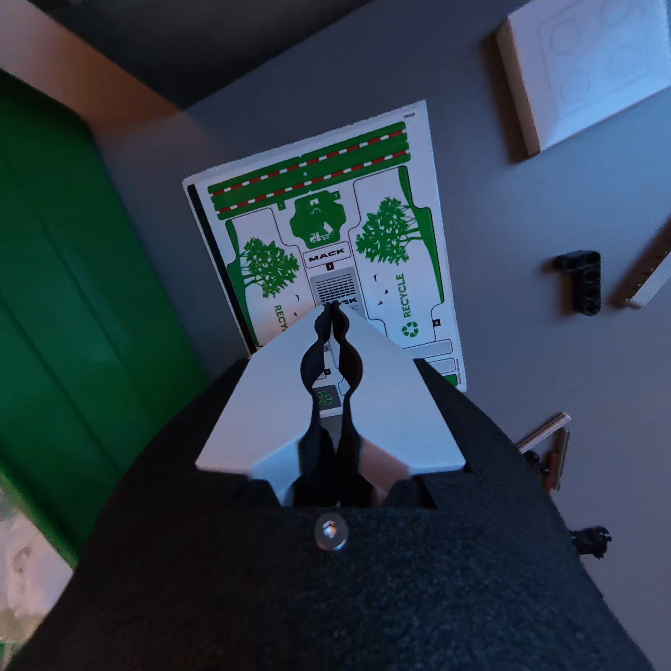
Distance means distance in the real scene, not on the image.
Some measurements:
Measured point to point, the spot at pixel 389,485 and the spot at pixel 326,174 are 131 mm apart.
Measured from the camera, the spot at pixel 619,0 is 99 mm away.
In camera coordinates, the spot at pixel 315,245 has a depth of 144 mm.
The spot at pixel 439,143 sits 125 mm from the camera.
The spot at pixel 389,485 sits 69 mm from the camera.
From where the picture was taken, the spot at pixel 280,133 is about 129 mm away.
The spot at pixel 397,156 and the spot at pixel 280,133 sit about 55 mm from each other.
